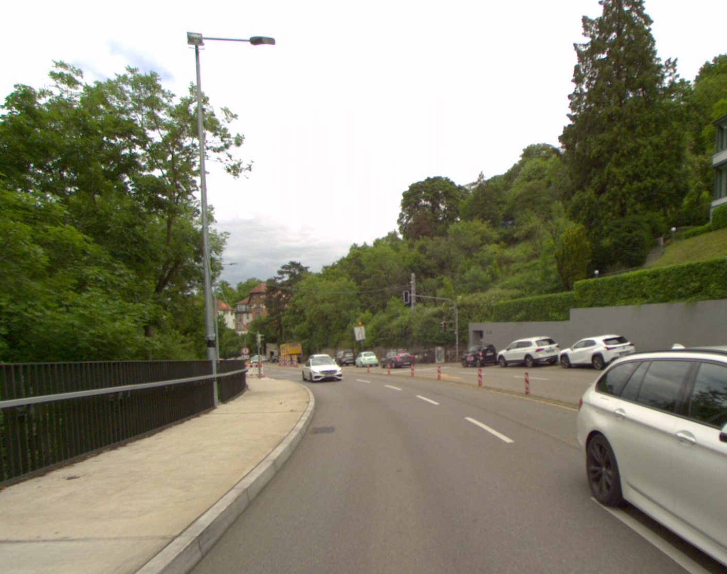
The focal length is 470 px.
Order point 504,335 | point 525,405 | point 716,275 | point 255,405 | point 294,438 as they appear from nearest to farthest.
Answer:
1. point 294,438
2. point 525,405
3. point 255,405
4. point 716,275
5. point 504,335

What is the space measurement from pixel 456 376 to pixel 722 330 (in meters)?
11.9

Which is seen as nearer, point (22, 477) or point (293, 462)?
point (22, 477)

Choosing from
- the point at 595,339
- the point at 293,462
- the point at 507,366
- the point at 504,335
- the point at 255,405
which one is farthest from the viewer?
the point at 504,335

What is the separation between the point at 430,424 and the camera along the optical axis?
10.1m

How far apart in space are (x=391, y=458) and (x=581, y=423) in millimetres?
3598

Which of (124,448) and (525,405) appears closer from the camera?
(124,448)

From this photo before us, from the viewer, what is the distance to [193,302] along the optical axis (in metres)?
38.5

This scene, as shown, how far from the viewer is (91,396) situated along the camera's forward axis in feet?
23.6

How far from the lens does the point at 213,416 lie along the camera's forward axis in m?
12.2

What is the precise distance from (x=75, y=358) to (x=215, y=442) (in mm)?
2906

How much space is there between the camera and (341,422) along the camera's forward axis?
38.0 feet

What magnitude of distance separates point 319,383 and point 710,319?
63.7ft

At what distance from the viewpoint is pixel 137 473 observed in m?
6.32

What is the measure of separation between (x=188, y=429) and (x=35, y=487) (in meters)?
4.26

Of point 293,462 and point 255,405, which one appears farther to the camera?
point 255,405

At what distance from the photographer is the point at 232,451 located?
756 cm

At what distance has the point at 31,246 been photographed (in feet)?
33.6

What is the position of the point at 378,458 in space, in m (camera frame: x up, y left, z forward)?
(-2.72, -0.26, 7.18)

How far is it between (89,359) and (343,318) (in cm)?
6125

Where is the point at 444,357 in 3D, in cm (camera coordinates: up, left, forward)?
(-603, -717, 3907)

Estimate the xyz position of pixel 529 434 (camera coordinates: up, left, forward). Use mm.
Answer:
(-2686, -3088, 8009)

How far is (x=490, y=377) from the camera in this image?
2157 cm
